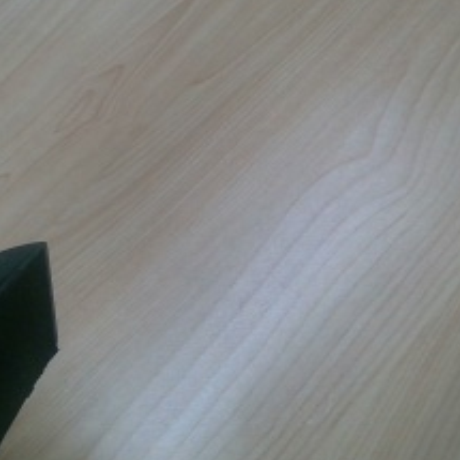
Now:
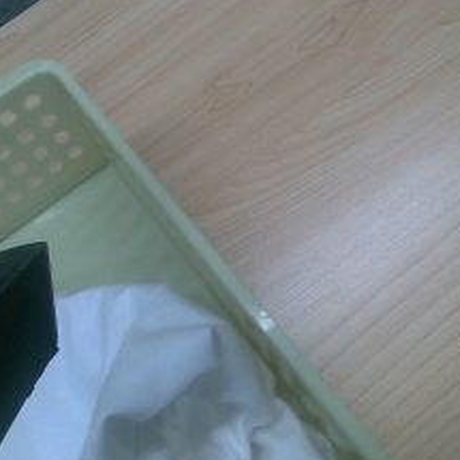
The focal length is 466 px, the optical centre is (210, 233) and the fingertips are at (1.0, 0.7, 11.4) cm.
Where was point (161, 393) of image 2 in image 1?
out of view
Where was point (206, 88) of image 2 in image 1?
out of view
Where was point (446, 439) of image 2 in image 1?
out of view
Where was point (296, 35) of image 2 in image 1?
[54, 114]
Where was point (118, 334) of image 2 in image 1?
out of view
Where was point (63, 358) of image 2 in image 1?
out of view
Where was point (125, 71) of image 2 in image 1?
out of view
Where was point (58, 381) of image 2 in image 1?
out of view
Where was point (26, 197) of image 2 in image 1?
out of view
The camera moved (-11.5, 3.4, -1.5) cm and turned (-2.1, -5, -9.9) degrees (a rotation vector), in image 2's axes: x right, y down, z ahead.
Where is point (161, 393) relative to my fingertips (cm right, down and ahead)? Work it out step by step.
Match in image 1: out of view, so can't triangulate
Estimated depth ≈ 22.3 cm
Right of the camera = (x - centre x) · depth / focal length = (161 - 210) · 22.3 / 466 = -2.3 cm
Down from the camera = (y - centre y) · depth / focal length = (393 - 233) · 22.3 / 466 = 7.7 cm
Offset = (right, down, depth) - fingertips = (-2.3, 7.7, 22.3) - (1.0, 0.7, 11.4) = (-3.3, 7.0, 10.9) cm
Would closing now pinch that exact spot? no
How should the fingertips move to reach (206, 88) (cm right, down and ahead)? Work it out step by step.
Match in image 1: out of view, so can't triangulate
Estimated depth ≈ 30.8 cm
Right of the camera = (x - centre x) · depth / focal length = (206 - 210) · 30.8 / 466 = -0.3 cm
Down from the camera = (y - centre y) · depth / focal length = (88 - 233) · 30.8 / 466 = -9.6 cm
Offset = (right, down, depth) - fingertips = (-0.3, -9.6, 30.8) - (1.0, 0.7, 11.4) = (-1.3, -10.3, 19.4) cm
Would closing now pinch that exact spot? no
